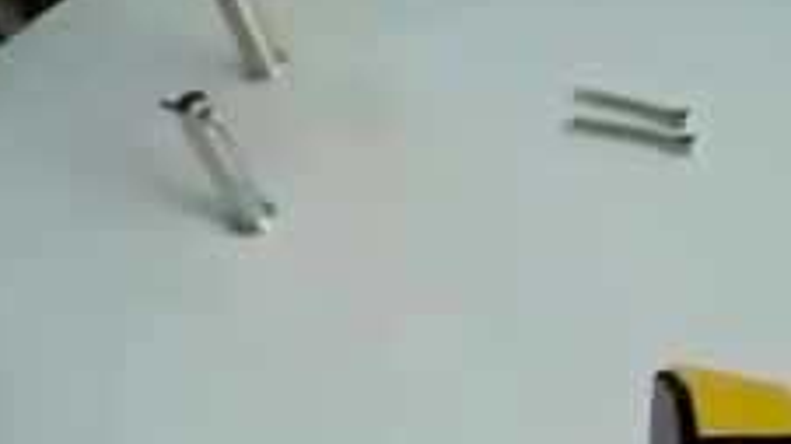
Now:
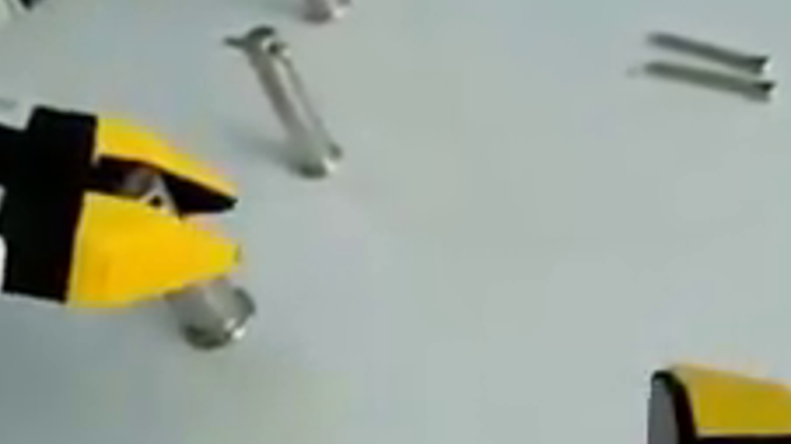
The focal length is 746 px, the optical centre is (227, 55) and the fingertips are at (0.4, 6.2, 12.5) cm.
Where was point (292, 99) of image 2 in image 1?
[224, 161]
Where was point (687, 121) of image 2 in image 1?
[612, 175]
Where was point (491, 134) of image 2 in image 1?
[420, 192]
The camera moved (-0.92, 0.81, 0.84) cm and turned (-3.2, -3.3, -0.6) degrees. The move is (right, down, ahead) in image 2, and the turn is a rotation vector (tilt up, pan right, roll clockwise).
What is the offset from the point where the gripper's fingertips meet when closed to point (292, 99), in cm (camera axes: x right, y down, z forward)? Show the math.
In image 1: (224, 161)
Lens distortion: small
Corrected for the turn = (224, 161) rotated by (3.2, 3.3, 0.6) degrees = (266, 119)
Disparity in x = 266 - 292 = -26 px
Pixels from centre = 266 - 227 = 39 px
Depth = (focal length * move right - pixels from centre * move ahead) / disparity = (746 * (-0.92) - 39 * 0.84) / (-26) = (-686.32 - 32.76) / (-26) = -719.08 / (-26) = 27.7 cm
Right of the camera = (x - centre x) * depth / focal length = (292 - 227) * 27.7 / 746 = 2.4 cm
Down from the camera = (y - centre y) * depth / focal length = (99 - 55) * 27.7 / 746 = 1.6 cm
Offset = (right, down, depth) - fingertips = (2.4, 1.6, 27.7) - (0.4, 6.2, 12.5) = (2.0, -4.6, 15.2) cm
If I closed now, would that point be between the fingertips? no
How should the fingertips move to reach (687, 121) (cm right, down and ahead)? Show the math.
In image 1: (612, 175)
Lens distortion: too large to triangulate
Estimated depth: about 21.7 cm
Right of the camera: about 15.5 cm
Down from the camera: about 2.2 cm
Offset = (right, down, depth) - fingertips = (15.5, 2.2, 21.7) - (0.4, 6.2, 12.5) = (15.1, -4.0, 9.2) cm
If I closed now, would that point be between the fingertips? no
